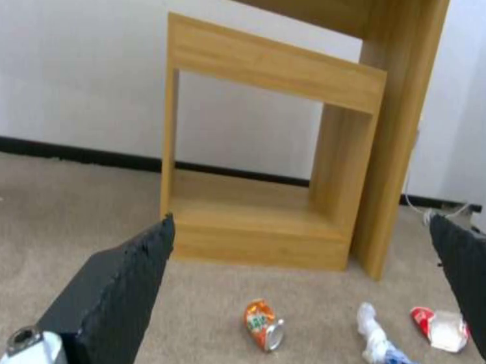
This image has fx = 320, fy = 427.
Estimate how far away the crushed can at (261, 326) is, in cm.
74.7
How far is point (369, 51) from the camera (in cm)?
108.4
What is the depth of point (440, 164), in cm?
175.1
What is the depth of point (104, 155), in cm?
129.8
